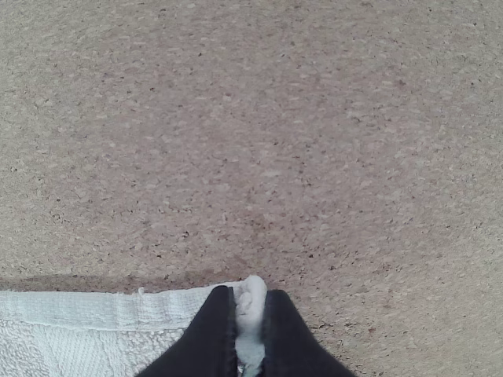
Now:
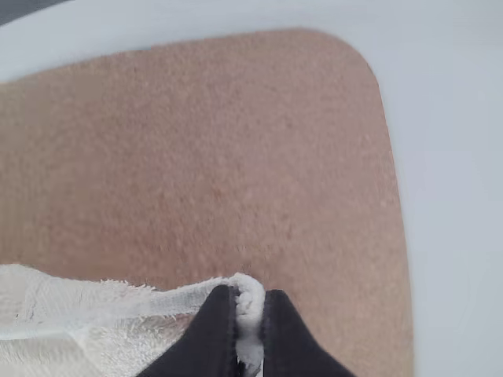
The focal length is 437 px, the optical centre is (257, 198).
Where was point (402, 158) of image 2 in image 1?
out of view
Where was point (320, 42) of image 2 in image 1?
out of view
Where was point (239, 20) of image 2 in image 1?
out of view
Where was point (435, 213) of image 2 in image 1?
out of view
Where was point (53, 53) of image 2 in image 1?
out of view
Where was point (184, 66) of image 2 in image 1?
out of view
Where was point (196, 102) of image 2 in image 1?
[197, 13]
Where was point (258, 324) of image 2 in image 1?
moved
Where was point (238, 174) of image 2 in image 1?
[284, 167]
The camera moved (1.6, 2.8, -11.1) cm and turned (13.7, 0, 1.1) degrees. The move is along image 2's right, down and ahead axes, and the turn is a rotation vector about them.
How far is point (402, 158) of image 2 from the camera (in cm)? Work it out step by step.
In image 1: out of view, so can't triangulate
Estimated depth ≈ 21.3 cm
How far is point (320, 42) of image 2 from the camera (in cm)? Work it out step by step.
In image 1: out of view, so can't triangulate
Estimated depth ≈ 22.2 cm
